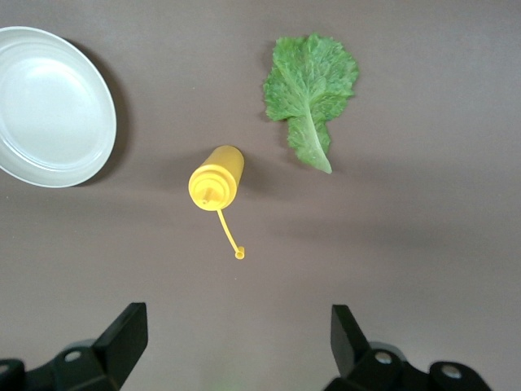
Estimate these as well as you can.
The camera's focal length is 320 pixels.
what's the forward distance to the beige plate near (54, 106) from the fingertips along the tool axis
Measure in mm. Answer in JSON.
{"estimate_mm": 275}
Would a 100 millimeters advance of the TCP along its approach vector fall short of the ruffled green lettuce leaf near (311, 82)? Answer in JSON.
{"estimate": true}
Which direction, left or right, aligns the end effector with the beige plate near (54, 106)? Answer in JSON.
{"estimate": "left"}
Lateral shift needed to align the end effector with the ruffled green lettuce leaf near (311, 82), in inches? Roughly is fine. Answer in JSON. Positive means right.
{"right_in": 3}
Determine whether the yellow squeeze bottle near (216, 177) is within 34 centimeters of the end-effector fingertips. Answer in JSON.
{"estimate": true}
